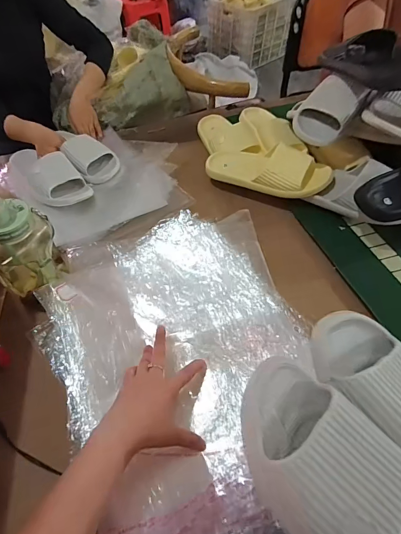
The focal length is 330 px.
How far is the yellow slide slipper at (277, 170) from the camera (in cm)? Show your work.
Edges: (206, 160), (332, 177)
Real size across the view ~ 28.2 cm
Apparent size = sqrt((332 - 206)**2 + (177 - 160)**2) = 127 px
Distance = focal length * real size / apparent size = 330 * 28.2 / 127 = 73.3 cm
